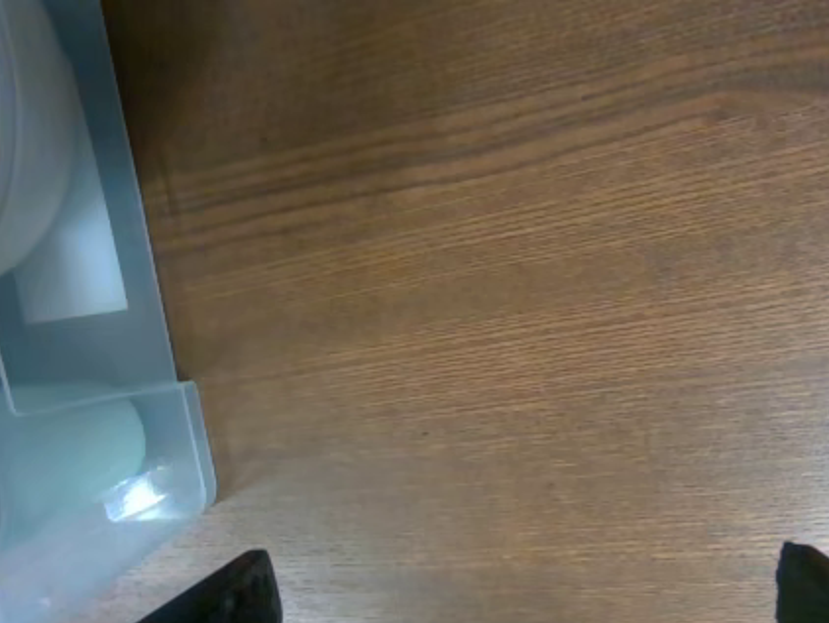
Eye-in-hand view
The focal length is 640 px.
(1) How far do I need to slide sideways to line up with the container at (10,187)? Answer in centimeters.
Solution: 21.0 cm to the left
(2) Would the hand remain short of the container following a 40 cm forward move along its axis? Yes or no?
Solution: no
(3) Up or down from the gripper's aim in the wrist cam: how far to the container? Answer in centimeters.
Solution: 2.4 cm up
